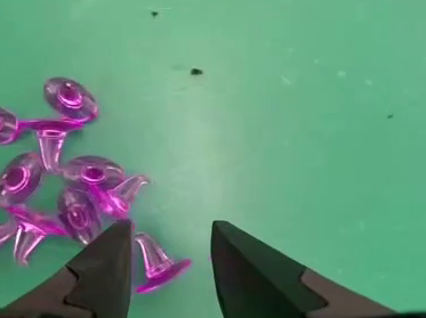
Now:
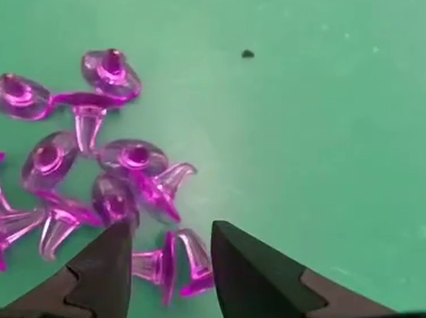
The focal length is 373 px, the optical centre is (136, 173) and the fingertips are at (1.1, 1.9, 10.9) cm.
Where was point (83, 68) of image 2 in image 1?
[46, 94]
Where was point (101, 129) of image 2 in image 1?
[63, 149]
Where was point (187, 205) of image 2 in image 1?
[146, 212]
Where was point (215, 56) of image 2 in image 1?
[165, 75]
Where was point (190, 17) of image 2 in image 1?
[141, 40]
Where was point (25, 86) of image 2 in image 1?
out of view
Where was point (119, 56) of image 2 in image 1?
[75, 85]
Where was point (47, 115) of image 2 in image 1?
[15, 139]
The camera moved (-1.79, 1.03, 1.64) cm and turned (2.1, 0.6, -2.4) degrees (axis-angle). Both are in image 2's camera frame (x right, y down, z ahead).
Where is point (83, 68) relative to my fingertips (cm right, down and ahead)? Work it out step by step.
Match in image 1: (46, 94)
Lens distortion: small
With the camera's turn undone = (46, 94) rotated by (-2.1, -0.6, 2.4) degrees = (46, 104)
Disparity in x = 46 − 83 = -37 px
Pixels from centre = 46 − 136 = -90 px
Depth = (focal length × move right − pixels from centre × move ahead) ÷ disparity = (373 × (-1.79) − (-90) × 1.64) ÷ (-37) = (-667.67 − (-147.6)) ÷ (-37) = -520.07 ÷ (-37) = 14.1 cm
Right of the camera = (x − centre x) × depth ÷ focal length = (83 − 136) × 14.1 ÷ 373 = -2.0 cm
Down from the camera = (y − centre y) × depth ÷ focal length = (68 − 173) × 14.1 ÷ 373 = -4.0 cm
Offset = (right, down, depth) − fingertips = (-2.0, -4.0, 14.1) − (1.1, 1.9, 10.9) = (-3.1, -5.9, 3.2) cm
Between the fingers? no
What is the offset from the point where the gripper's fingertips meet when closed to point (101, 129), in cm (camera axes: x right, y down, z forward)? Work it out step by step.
Match in image 1: (63, 149)
Lens distortion: small
With the camera's turn undone = (63, 149) rotated by (-2.1, -0.6, 2.4) degrees = (60, 160)
Disparity in x = 60 − 101 = -41 px
Pixels from centre = 60 − 136 = -76 px
Depth = (focal length × move right − pixels from centre × move ahead) ÷ disparity = (373 × (-1.79) − (-76) × 1.64) ÷ (-41) = (-667.67 − (-124.64)) ÷ (-41) = -543.03 ÷ (-41) = 13.2 cm
Right of the camera = (x − centre x) × depth ÷ focal length = (101 − 136) × 13.2 ÷ 373 = -1.2 cm
Down from the camera = (y − centre y) × depth ÷ focal length = (129 − 173) × 13.2 ÷ 373 = -1.6 cm
Offset = (right, down, depth) − fingertips = (-1.2, -1.6, 13.2) − (1.1, 1.9, 10.9) = (-2.3, -3.5, 2.3) cm
Between the fingers? no
